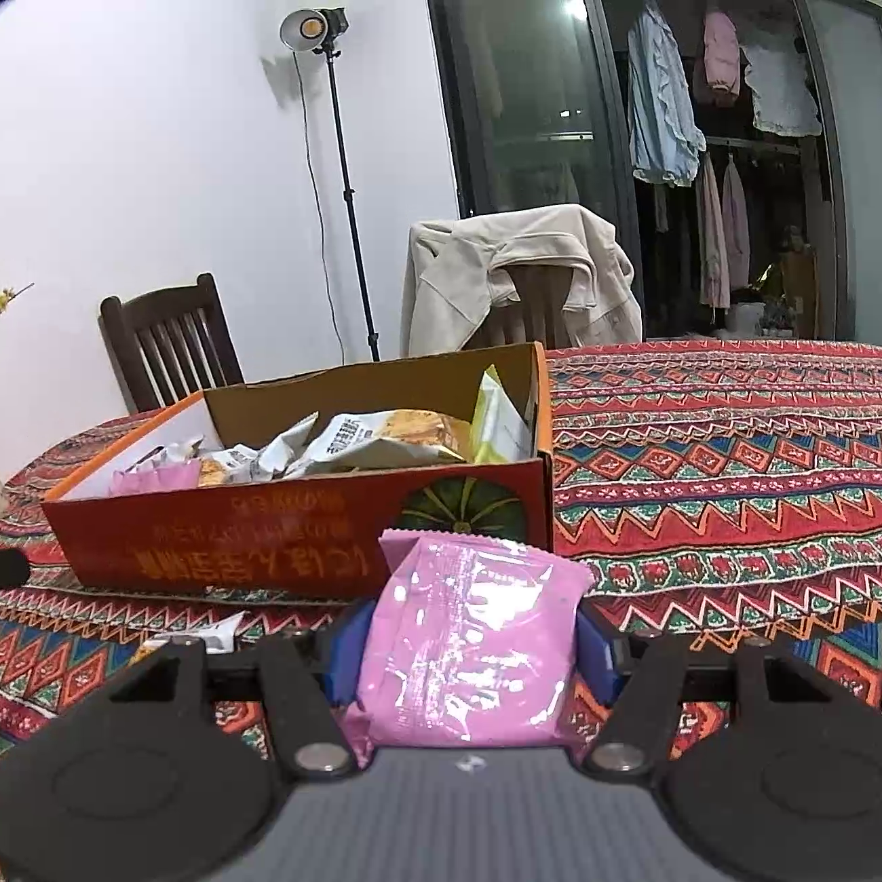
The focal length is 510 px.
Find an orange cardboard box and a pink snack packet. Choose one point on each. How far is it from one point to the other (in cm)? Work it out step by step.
Orange cardboard box: pixel (309, 537), depth ~ 22.4 cm
Pink snack packet: pixel (472, 638), depth ~ 11.7 cm
Offset in the image plane ~ 7.6 cm
Depth offset = 22.4 - 11.7 = 10.7 cm
Distance = sqrt(offset in the image plane**2 + depth offset**2) = sqrt(7.6**2 + 10.7**2) = 13.1 cm
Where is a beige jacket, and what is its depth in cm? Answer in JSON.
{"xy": [513, 272], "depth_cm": 110.7}
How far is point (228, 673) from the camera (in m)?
0.08
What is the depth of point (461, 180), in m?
1.69
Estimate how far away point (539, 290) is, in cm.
112.1
